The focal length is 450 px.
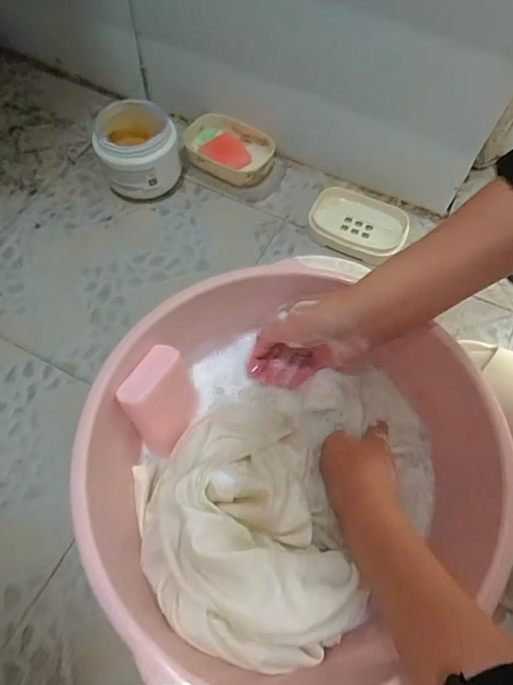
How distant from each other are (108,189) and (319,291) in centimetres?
35.5

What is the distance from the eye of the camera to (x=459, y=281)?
1.028 feet

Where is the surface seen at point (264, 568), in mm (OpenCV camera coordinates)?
(5, 139, 279)

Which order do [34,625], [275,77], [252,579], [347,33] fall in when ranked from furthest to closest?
1. [275,77]
2. [347,33]
3. [34,625]
4. [252,579]

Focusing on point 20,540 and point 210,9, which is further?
point 210,9

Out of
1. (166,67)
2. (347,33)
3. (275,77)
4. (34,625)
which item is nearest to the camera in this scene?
(34,625)

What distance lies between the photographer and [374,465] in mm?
341

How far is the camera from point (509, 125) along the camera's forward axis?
22.33 inches

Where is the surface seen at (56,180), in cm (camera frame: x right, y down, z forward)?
(-27.1, -21.9, 61.5)

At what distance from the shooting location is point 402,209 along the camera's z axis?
572 millimetres

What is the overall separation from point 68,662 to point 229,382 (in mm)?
261

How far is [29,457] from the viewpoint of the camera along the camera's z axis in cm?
44.1

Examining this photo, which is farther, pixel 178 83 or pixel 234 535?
pixel 178 83

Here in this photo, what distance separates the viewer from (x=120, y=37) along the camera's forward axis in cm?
60.5

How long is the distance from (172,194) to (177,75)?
17.0 cm

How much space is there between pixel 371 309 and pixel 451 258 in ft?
0.203

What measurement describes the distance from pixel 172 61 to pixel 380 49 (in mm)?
277

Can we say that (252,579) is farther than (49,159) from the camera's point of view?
No

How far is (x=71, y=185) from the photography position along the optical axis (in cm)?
61.1

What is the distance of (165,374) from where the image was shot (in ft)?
1.175

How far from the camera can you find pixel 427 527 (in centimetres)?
37.5

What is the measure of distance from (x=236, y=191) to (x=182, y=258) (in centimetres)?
13.0

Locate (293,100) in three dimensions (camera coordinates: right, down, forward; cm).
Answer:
(4.5, -29.8, 55.8)
